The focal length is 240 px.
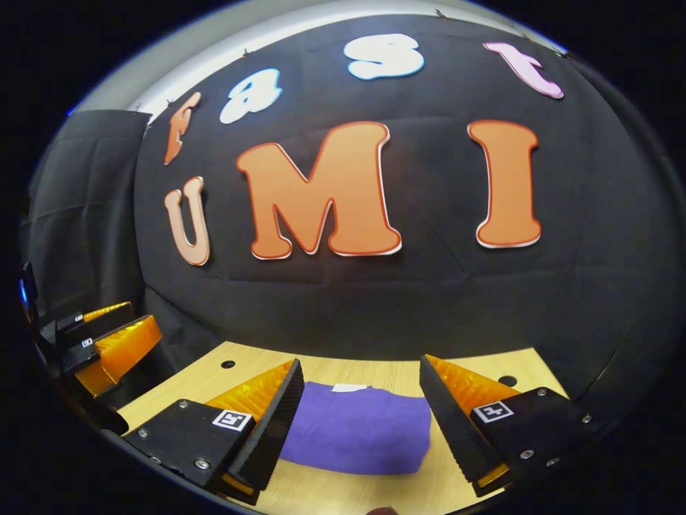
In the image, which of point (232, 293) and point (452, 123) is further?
point (232, 293)

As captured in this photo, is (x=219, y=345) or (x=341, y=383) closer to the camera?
(x=341, y=383)

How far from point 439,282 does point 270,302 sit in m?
0.44

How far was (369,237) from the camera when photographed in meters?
0.45

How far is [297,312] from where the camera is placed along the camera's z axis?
587 mm

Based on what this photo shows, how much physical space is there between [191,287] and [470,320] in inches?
34.43

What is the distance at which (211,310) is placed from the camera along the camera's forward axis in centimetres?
69.2

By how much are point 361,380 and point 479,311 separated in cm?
36.3

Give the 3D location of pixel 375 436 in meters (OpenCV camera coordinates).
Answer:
(0.059, 0.395, 0.313)

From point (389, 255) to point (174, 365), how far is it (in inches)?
41.41

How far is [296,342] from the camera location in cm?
64.6

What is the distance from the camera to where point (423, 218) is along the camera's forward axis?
40.9 cm

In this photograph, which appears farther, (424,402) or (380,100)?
(424,402)

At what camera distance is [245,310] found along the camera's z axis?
64.3 cm

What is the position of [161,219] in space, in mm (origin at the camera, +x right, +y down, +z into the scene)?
(-663, -161, 631)

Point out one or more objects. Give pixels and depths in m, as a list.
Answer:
- wooden table (522, 371): 0.402 m
- compact purple cloth garment (357, 433): 0.329 m

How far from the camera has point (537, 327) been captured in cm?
42.7

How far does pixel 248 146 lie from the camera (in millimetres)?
455
